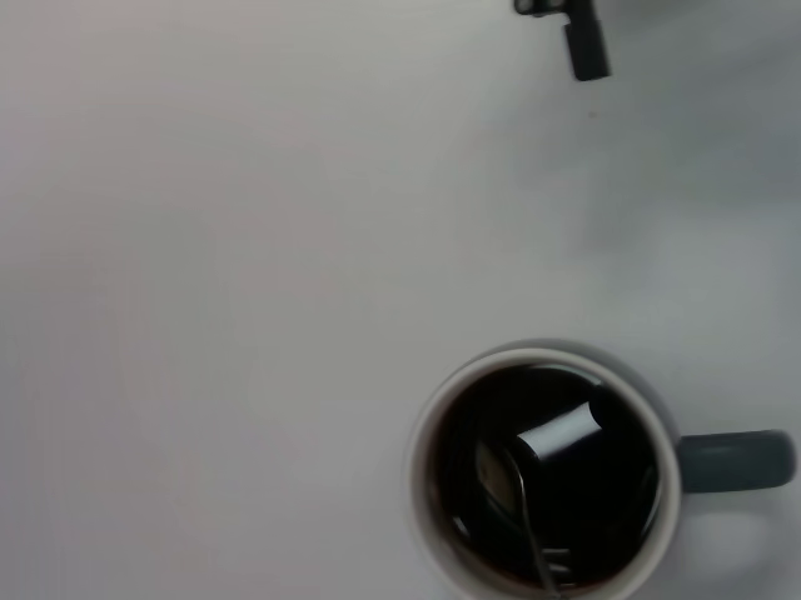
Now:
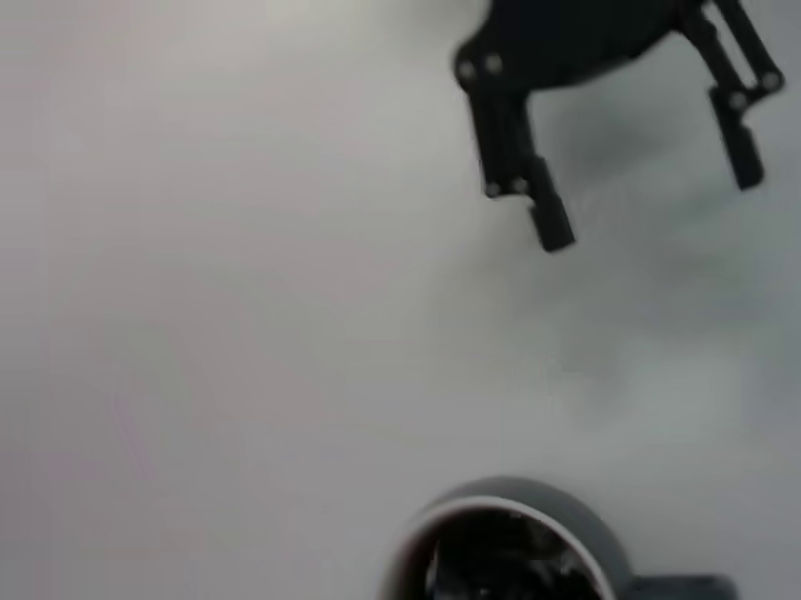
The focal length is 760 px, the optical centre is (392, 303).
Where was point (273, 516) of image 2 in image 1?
[309, 411]
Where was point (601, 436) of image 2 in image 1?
[665, 324]
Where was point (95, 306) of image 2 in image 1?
[108, 191]
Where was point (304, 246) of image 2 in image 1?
[336, 123]
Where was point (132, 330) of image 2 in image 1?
[149, 217]
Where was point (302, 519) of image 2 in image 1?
[340, 413]
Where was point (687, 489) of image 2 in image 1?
[759, 378]
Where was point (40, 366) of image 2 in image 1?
[52, 256]
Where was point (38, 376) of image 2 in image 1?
[50, 267]
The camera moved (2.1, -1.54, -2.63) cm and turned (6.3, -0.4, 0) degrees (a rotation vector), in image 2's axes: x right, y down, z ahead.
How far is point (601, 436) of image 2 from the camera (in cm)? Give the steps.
Match in image 1: (665, 324)
Lens distortion: small
Without the rotation = (665, 324) rotated by (-6.3, 0.4, 0) degrees = (674, 408)
Parallax in x = 674 − 601 = 73 px
Pixels from centre = 674 − 392 = 282 px
Depth = (focal length × move right − pixels from centre × move ahead) / parallax = (760 × 2.1 − 282 × (-2.63)) / 73 = (1596 − (-741.66)) / 73 = 2337.66 / 73 = 32.0 cm
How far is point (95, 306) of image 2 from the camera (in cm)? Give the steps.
Match in image 1: (108, 191)
Lens distortion: small
Without the rotation = (108, 191) rotated by (-6.3, 0.4, 0) degrees = (117, 276)
Parallax in y = 276 − 306 = -30 px
Pixels from centre = 276 − 303 = -27 px
Depth = (focal length × move down − pixels from centre × move ahead) / parallax = (760 × (-1.54) − (-27) × (-2.63)) / (-30) = (-1170.4 − 71.01) / (-30) = -1241.41 / (-30) = 41.4 cm
